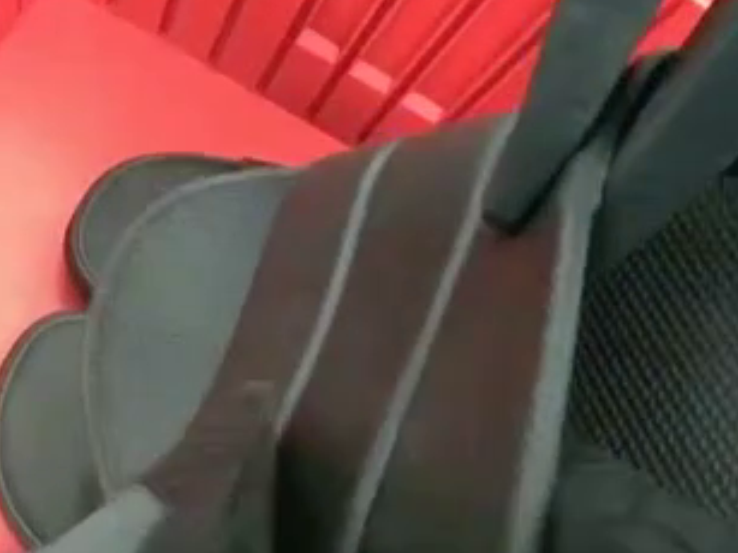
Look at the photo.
Tell me the distance between the surface at (503, 94) and the slide seen at (330, 397). (in cm) Just the number.
30.8

Estimate the distance from the camera to the surface at (381, 378). (in cm) Just the number.
9.9

How much distance separates the camera from the slide seen at (330, 397)? (in cm) Just the number.
10.4

Is the gap between the camera and the surface at (585, 518) smaller than 10 cm?
Yes.

Could you check which is nearer to the camera, the surface at (503, 94) or the surface at (402, 292)?
surface at (402, 292)

